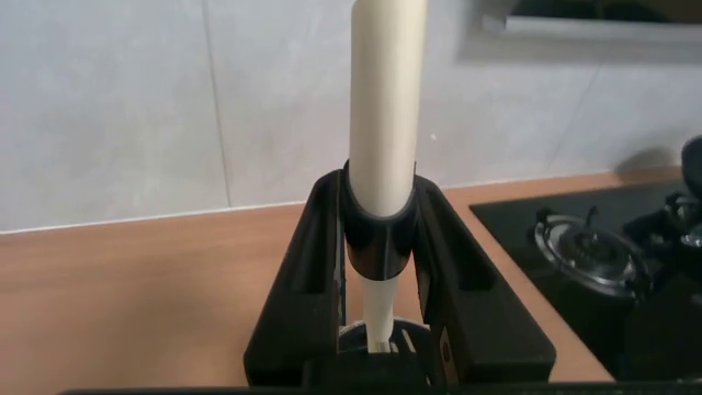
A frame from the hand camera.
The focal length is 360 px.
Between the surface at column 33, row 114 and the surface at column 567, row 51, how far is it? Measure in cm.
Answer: 94.2 centimeters
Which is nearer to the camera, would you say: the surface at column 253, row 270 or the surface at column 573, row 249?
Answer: the surface at column 253, row 270
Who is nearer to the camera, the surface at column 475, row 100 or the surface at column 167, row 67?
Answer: the surface at column 167, row 67
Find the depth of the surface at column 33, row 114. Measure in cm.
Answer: 51.3 centimeters
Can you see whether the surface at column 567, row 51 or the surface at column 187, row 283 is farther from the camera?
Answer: the surface at column 567, row 51
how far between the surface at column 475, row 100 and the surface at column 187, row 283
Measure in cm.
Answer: 62.9 centimeters
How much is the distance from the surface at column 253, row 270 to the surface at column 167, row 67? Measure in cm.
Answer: 33.3 centimeters
